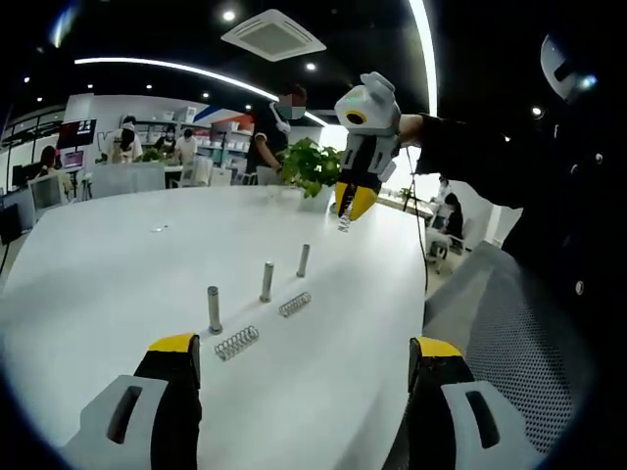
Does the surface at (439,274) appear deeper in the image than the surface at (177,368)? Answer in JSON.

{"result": true}

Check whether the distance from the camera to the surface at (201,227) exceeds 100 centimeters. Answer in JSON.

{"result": false}

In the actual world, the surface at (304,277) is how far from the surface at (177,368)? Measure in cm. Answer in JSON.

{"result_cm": 30.8}

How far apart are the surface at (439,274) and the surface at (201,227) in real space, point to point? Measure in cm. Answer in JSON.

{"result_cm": 326.5}

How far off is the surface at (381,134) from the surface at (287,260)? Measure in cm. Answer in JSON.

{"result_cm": 29.1}

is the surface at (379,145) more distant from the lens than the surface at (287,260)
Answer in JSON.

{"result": false}

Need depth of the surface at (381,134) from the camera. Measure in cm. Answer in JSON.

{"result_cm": 24.5}

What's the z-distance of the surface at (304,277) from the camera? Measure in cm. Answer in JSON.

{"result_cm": 36.6}

